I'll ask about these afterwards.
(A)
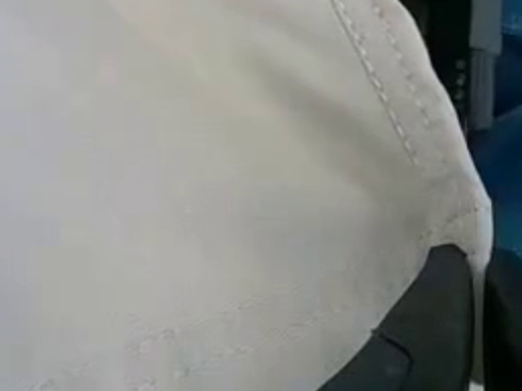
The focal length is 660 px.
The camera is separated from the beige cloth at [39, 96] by 16 centimeters.
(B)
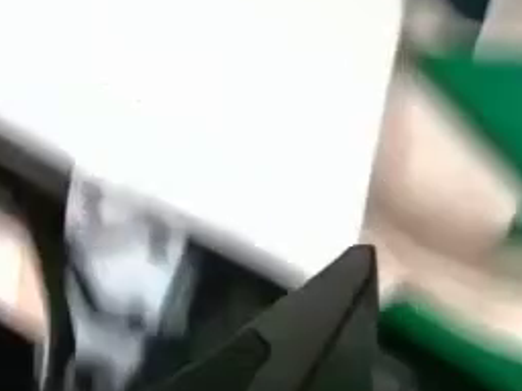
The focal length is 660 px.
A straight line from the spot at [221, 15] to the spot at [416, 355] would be 15 centimeters long.
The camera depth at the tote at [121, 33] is 21 centimeters.
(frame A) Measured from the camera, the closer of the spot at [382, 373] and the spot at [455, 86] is the spot at [382, 373].
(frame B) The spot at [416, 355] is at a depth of 26 centimeters.
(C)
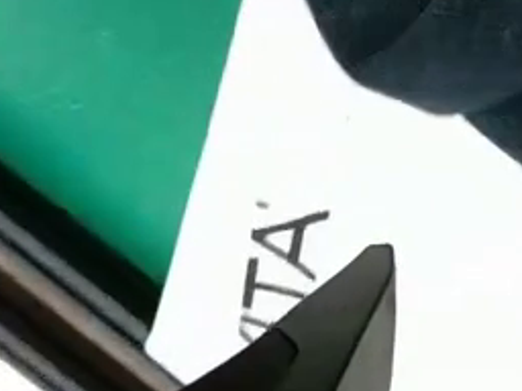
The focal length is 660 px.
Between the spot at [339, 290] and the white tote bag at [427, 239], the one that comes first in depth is the spot at [339, 290].
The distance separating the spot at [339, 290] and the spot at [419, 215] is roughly 9 centimeters.
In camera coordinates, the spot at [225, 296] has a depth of 21 centimeters.
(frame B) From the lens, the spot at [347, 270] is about 9 centimeters away.
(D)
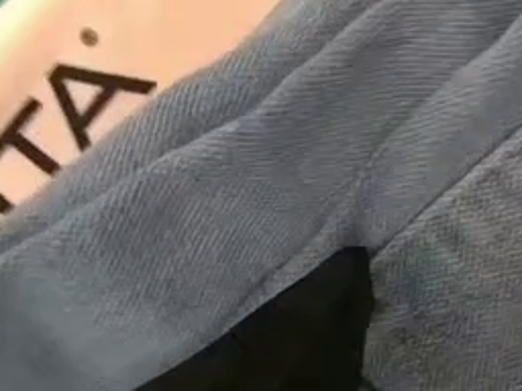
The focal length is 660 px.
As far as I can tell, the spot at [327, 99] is 12 centimeters from the camera.
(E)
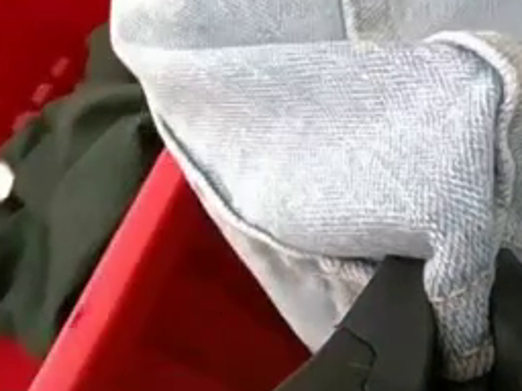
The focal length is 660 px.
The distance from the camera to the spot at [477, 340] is 8 centimeters.
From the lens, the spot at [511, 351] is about 7 centimeters away.
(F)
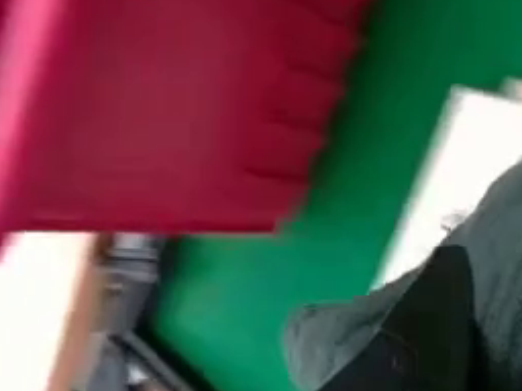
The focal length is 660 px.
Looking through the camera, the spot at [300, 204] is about 44 centimeters away.
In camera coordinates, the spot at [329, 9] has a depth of 38 centimeters.
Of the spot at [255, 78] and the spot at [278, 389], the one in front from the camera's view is the spot at [255, 78].
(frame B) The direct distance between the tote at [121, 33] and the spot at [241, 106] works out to 4 centimeters.
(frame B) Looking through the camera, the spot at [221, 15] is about 19 centimeters away.
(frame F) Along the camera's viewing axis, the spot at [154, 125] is 32 centimeters out.
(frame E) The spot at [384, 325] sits 7 centimeters from the camera.
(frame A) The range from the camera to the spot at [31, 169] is 16 centimeters.
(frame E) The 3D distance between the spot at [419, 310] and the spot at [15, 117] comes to 58 centimeters.
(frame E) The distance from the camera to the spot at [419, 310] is 8 centimeters.
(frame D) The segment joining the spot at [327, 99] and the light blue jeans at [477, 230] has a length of 4 centimeters.
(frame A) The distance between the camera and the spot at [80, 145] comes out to 16 centimeters.
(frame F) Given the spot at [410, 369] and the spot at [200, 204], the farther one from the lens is the spot at [200, 204].
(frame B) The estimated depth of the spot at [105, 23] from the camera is 21 centimeters.
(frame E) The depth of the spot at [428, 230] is 9 centimeters.
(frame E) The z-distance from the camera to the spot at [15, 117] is 60 centimeters.
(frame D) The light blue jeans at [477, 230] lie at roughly 11 centimeters from the camera.
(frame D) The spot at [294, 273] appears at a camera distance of 12 centimeters.
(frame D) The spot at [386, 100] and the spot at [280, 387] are 7 centimeters apart.
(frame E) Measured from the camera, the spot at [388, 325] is 7 centimeters away.
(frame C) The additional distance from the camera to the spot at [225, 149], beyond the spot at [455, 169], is 3 centimeters.
